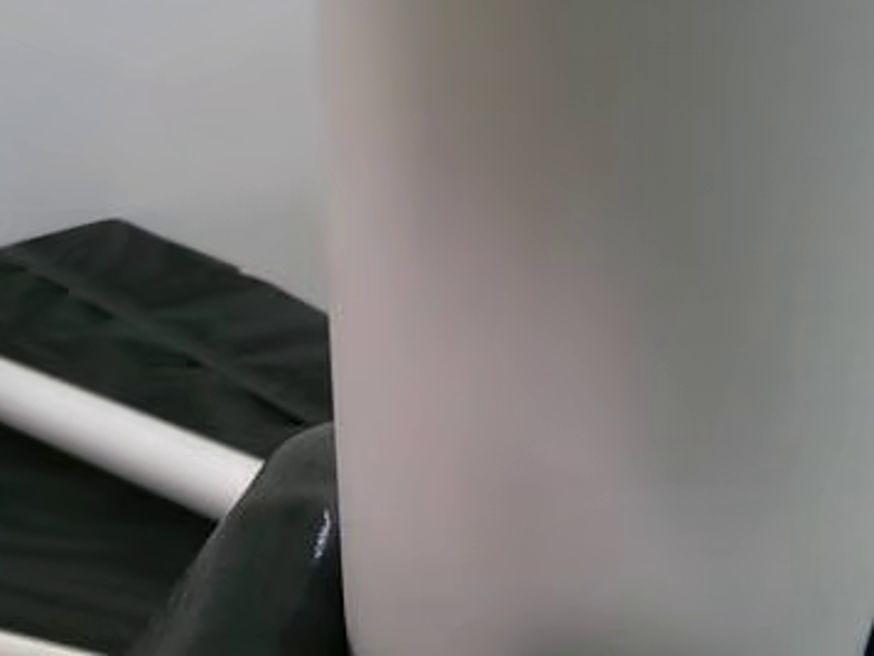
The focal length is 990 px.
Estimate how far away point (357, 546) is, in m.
0.060
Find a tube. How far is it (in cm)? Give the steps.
Location: (94, 418)
Endpoints: (44, 440), (68, 384)
Apparent size = sqrt((68 - 44)^2 + (440 - 384)^2) = 61 px
Real size ≈ 3.1 cm
Depth = focal length * real size / apparent size = 990 * 3.1 / 61 = 50.3 cm
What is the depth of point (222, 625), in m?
0.061
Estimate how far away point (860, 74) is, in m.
0.050
